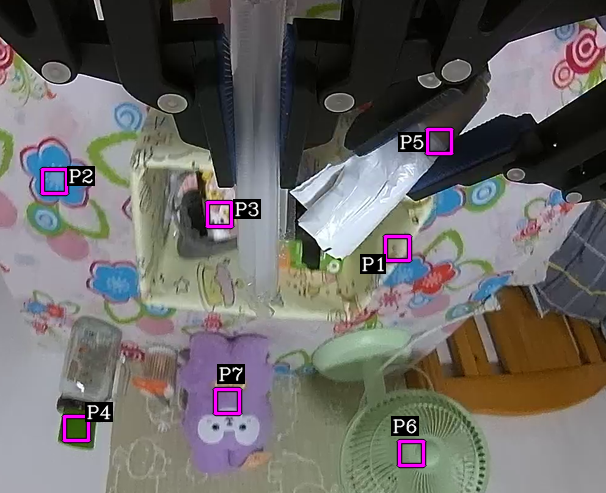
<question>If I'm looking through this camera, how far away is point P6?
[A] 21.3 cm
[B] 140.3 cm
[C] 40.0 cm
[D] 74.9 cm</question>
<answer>C</answer>
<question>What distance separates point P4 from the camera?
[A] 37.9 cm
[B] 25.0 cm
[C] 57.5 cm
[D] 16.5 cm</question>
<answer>A</answer>
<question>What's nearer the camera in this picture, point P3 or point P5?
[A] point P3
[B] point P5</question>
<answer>B</answer>
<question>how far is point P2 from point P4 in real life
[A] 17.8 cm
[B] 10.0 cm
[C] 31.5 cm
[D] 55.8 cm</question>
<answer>C</answer>
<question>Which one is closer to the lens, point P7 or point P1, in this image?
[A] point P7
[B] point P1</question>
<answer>B</answer>
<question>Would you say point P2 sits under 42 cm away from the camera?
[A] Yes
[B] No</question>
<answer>A</answer>
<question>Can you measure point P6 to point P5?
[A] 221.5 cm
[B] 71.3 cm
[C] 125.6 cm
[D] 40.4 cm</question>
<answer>D</answer>
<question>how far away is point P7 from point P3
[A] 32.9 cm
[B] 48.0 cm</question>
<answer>A</answer>
